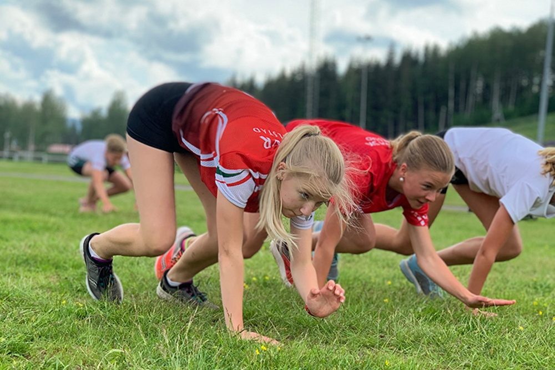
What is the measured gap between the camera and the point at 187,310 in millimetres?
3373

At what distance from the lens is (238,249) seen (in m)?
2.87

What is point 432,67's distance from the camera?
6981cm

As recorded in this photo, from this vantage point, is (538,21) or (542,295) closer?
(542,295)

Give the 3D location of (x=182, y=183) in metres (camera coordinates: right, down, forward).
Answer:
(-4.06, -0.06, 22.44)

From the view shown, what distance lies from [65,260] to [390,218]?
8482mm

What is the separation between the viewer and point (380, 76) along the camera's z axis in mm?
70625

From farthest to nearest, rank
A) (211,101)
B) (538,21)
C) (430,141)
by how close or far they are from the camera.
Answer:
(538,21) > (430,141) > (211,101)

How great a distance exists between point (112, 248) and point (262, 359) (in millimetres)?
1384

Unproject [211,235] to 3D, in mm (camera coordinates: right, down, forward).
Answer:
(-447, 339, 3549)

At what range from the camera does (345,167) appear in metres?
3.08

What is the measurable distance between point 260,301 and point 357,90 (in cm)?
6975

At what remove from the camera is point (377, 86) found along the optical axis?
69938 mm

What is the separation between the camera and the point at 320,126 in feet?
13.5

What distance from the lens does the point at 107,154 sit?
9.62 m

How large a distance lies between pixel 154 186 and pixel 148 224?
0.24m

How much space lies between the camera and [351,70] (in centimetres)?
7331

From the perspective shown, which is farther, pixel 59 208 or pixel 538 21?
pixel 538 21

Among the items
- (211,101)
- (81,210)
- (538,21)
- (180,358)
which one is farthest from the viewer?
(538,21)

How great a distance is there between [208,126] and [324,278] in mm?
1546

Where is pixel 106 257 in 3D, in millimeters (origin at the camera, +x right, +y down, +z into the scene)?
(-1131, 480, 3486)

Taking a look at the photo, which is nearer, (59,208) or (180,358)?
(180,358)

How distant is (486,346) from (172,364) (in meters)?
1.79
